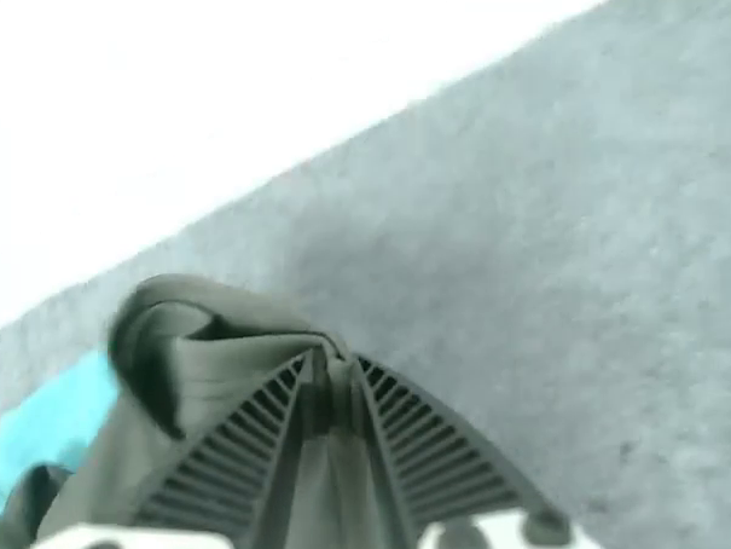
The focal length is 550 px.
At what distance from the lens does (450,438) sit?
9.9cm

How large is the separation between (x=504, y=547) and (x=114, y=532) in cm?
5.3

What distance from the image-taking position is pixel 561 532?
0.077m

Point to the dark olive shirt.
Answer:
[181,339]

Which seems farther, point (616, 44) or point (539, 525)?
point (616, 44)

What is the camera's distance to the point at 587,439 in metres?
0.270

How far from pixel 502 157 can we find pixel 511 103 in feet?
0.115

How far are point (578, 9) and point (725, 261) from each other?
0.168 meters

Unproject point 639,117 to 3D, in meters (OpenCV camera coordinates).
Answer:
(0.154, -0.088, 0.312)

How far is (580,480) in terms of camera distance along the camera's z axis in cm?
26.5

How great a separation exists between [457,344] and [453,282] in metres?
0.033

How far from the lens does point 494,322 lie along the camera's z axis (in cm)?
28.8

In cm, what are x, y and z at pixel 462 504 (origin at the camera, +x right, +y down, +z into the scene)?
(1.5, 3.5, 8.4)

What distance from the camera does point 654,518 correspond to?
259 millimetres

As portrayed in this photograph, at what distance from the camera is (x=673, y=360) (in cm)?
27.8

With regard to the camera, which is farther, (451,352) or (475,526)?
(451,352)

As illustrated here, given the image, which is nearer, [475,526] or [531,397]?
[475,526]

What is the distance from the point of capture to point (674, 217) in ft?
0.973
